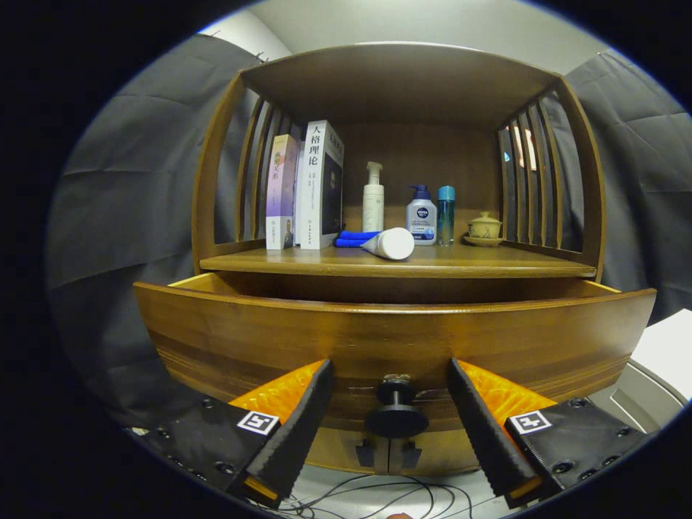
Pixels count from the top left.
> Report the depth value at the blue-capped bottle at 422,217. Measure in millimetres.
441 millimetres
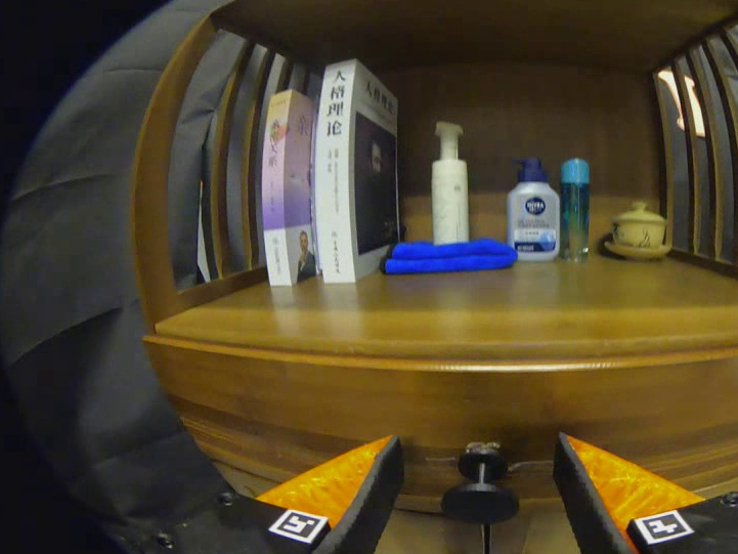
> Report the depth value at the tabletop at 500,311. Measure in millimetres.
188 millimetres
